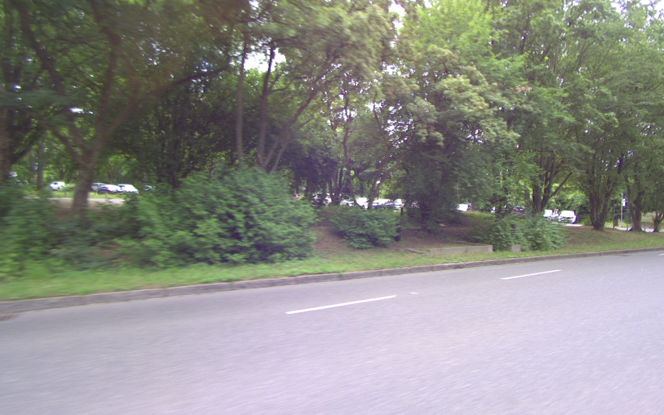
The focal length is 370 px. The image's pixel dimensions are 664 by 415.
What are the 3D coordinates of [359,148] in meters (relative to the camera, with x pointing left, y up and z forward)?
(-1.18, 2.48, 15.95)

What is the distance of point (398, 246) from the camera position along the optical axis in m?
13.2

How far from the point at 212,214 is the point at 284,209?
2116 millimetres

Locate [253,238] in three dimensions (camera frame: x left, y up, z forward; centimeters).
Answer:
(209, -79, 968)

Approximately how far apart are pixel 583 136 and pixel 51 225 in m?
26.5

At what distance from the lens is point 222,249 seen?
947 centimetres

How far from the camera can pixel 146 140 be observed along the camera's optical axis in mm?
15685

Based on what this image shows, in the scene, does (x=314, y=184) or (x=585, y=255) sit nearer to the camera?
(x=585, y=255)

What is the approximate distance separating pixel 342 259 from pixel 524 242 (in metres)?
8.90

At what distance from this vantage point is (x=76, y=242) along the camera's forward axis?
8898 mm

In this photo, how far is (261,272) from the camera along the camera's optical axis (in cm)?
797

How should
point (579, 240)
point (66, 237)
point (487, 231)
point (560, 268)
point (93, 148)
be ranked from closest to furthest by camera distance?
point (66, 237), point (93, 148), point (560, 268), point (487, 231), point (579, 240)

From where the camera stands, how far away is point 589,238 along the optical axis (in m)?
20.0

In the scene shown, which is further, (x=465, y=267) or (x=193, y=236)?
(x=465, y=267)

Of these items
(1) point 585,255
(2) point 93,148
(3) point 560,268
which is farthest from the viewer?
(1) point 585,255

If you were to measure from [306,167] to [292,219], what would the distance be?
781cm

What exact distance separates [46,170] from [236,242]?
981 centimetres

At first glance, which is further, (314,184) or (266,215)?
(314,184)

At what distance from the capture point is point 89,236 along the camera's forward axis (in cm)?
916

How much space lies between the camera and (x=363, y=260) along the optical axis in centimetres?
1012

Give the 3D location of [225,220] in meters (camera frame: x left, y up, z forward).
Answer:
(2.81, -0.34, 9.71)

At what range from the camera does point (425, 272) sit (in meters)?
9.44

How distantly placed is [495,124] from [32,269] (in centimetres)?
1311
